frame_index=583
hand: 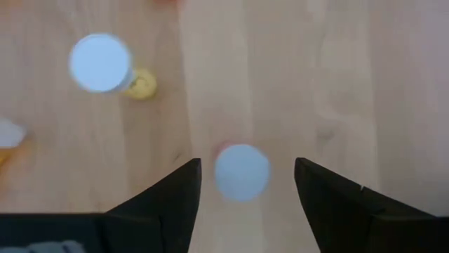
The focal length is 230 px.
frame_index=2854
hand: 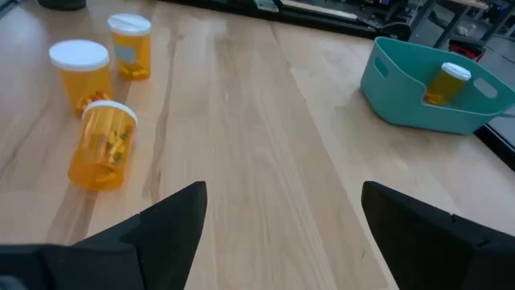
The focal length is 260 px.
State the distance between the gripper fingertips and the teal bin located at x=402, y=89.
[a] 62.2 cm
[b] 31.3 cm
[b]
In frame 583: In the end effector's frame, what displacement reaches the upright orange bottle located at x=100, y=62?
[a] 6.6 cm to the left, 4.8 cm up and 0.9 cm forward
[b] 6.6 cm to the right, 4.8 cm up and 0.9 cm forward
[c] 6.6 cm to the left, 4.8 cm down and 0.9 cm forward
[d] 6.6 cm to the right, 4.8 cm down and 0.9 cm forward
[a]
